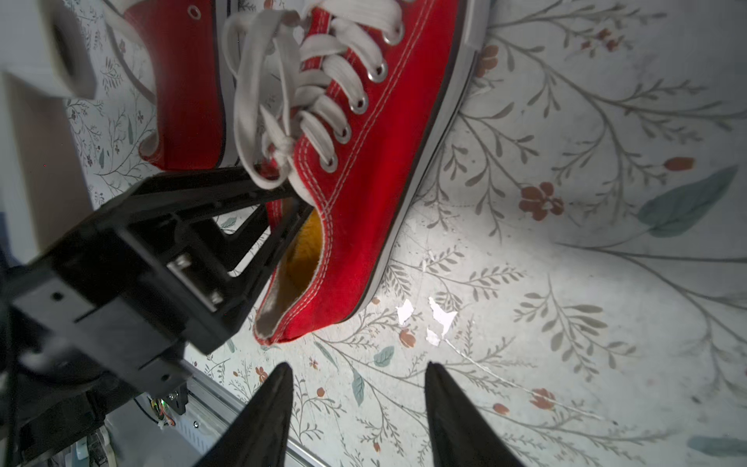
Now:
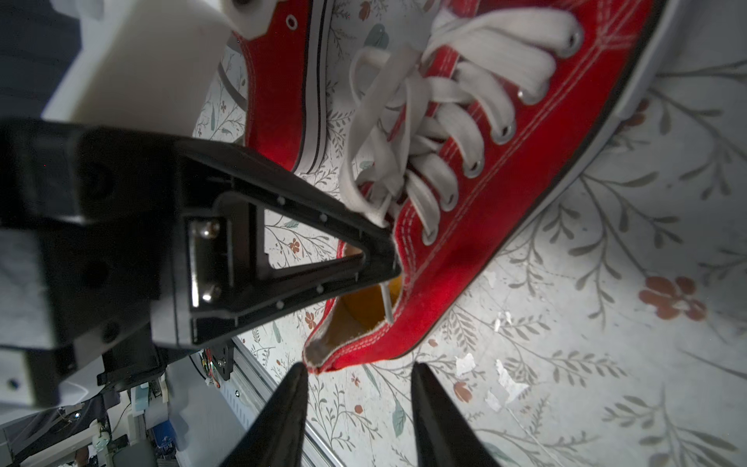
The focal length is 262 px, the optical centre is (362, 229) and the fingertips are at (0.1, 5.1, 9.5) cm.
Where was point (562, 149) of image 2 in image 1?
[434, 86]
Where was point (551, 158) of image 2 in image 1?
[428, 95]
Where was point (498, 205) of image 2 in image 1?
[394, 142]
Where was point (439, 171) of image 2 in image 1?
[327, 106]
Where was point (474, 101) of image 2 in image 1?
[348, 48]
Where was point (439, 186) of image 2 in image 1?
[330, 120]
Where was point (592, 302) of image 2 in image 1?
[489, 221]
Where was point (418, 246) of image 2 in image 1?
[320, 175]
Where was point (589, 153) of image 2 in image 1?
[455, 87]
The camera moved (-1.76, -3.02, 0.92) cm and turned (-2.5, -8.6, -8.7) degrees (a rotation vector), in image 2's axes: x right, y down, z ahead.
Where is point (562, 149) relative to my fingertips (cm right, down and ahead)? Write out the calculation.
Same point in image 1: (434, 86)
Lens distortion: small, but non-square pixels can throw off triangulation
Estimated depth ≈ 10.0 cm
Right of the camera ≈ 7.7 cm
Down from the camera ≈ -2.8 cm
From the fingertips = (right, down, depth) - fingertips = (7.7, -2.8, 10.0) - (0.1, 5.1, 9.5) = (7.6, -7.9, 0.5) cm
Would the fingertips close on that exact spot? no
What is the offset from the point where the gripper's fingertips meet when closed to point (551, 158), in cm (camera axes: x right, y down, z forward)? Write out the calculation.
Same point in image 1: (428, 95)
Lens distortion: small
With the camera's turn undone = (428, 95) rotated by (2.5, 8.6, 8.7) degrees = (496, 88)
Shift in y = 88 - 158 = -70 px
Pixels from centre = 88 - 229 = -141 px
Depth = (focal length × move down - pixels from centre × move ahead) / shift = (262 × (-3.02) - (-141) × 0.92) / (-70) = (-791.24 - (-129.72)) / (-70) = -661.52 / (-70) = 9.5 cm
Right of the camera ≈ 6.9 cm
Down from the camera ≈ -2.4 cm
From the fingertips = (right, down, depth) - fingertips = (6.9, -2.4, 9.5) - (0.1, 5.1, 9.5) = (6.8, -7.5, 0.0) cm
Would the fingertips close on that exact spot? no
